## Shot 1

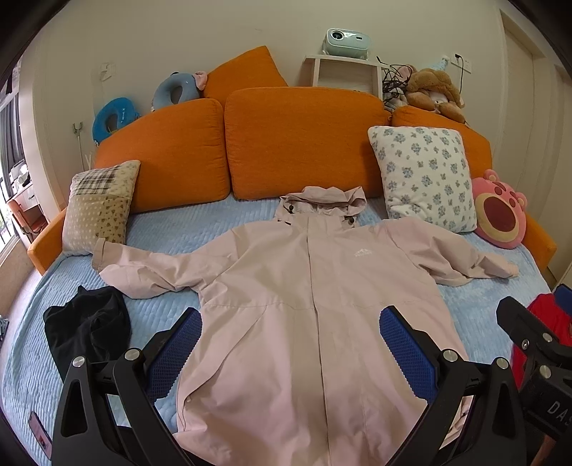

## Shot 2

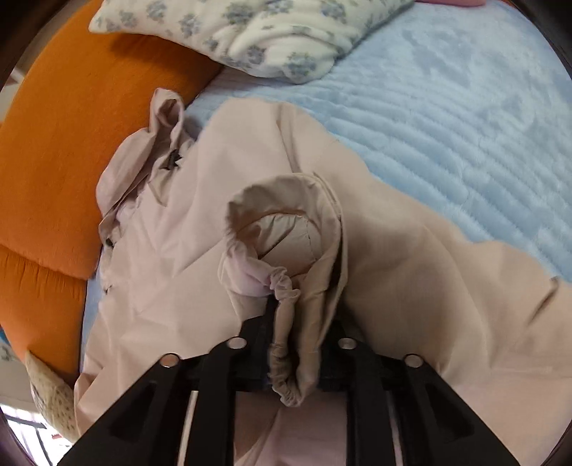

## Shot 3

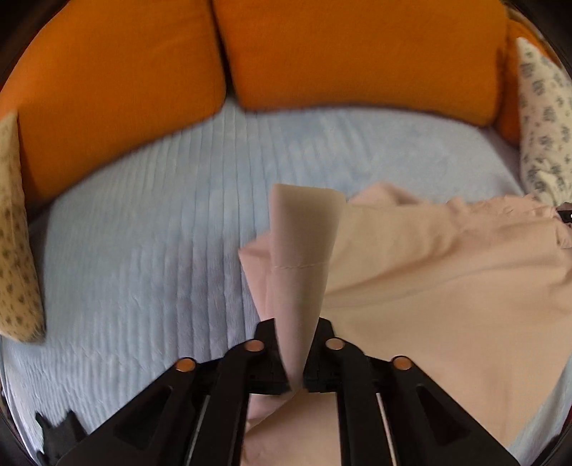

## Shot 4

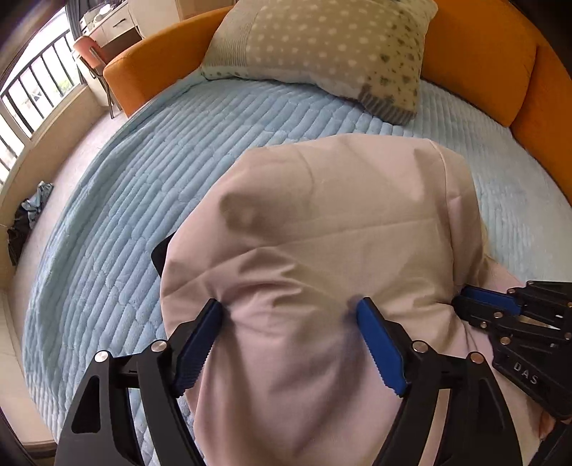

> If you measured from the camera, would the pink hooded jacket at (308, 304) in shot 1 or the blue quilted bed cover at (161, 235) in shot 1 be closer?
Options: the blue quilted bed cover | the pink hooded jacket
the pink hooded jacket
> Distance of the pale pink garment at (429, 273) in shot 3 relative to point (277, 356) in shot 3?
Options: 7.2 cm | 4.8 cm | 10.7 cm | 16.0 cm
16.0 cm
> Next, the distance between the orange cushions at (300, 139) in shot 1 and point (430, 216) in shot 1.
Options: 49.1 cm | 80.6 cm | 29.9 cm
49.1 cm
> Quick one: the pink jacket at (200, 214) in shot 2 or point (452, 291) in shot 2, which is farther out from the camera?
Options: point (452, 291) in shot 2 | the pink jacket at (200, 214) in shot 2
the pink jacket at (200, 214) in shot 2
